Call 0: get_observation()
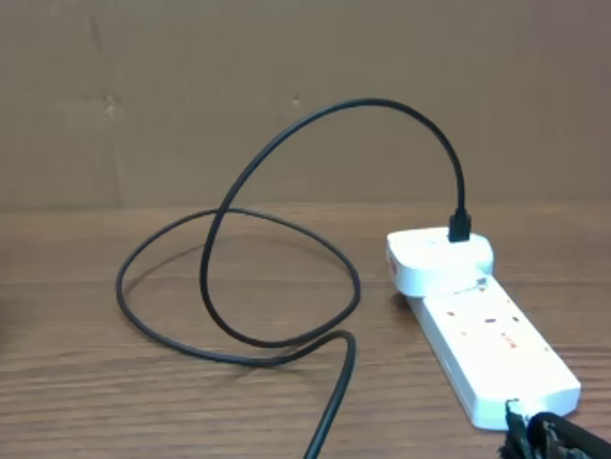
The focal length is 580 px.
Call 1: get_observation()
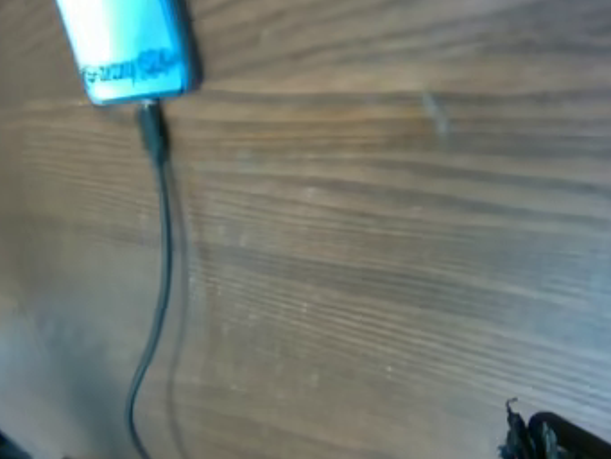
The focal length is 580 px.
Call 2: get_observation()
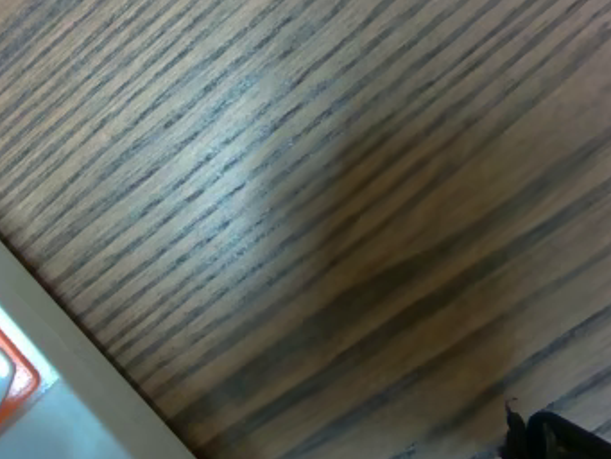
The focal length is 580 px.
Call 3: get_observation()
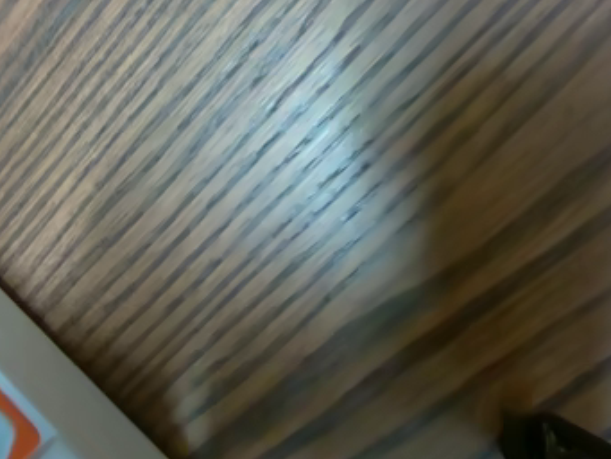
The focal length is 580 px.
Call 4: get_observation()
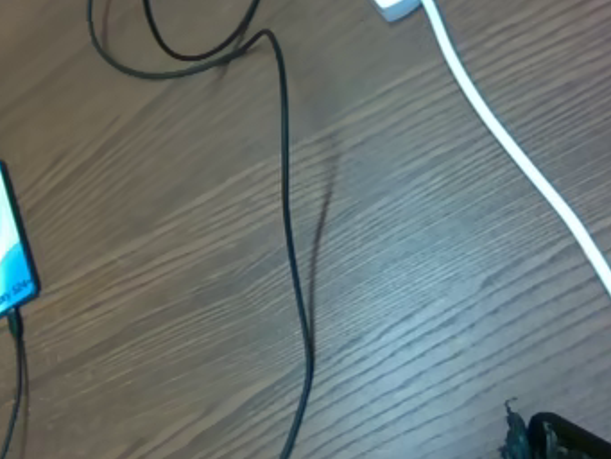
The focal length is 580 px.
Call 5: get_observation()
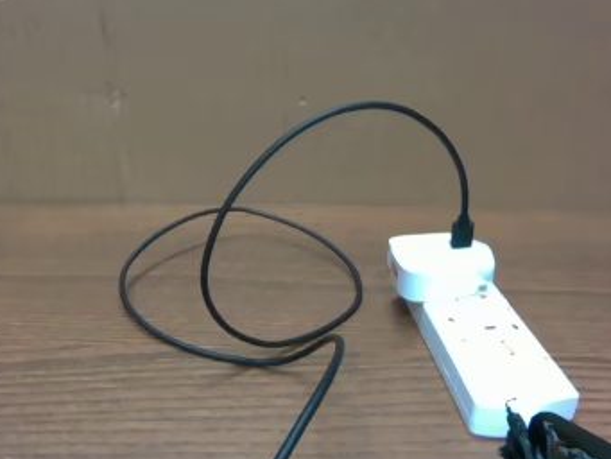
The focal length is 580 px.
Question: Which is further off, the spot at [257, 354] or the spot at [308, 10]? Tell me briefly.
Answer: the spot at [308, 10]

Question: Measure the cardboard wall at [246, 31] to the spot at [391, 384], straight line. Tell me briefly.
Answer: Just about 358 millimeters.

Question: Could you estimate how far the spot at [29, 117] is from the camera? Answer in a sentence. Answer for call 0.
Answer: It's about 581 millimeters away.

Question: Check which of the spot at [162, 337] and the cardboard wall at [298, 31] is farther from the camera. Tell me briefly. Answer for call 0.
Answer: Looks like the cardboard wall at [298, 31].

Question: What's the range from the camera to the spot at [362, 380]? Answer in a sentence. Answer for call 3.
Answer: I'd say 108 millimeters.

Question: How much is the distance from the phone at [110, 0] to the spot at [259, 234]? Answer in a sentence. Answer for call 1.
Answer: I get 112 millimeters.

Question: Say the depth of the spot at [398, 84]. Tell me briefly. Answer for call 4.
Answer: Roughly 462 millimeters from the viewpoint.

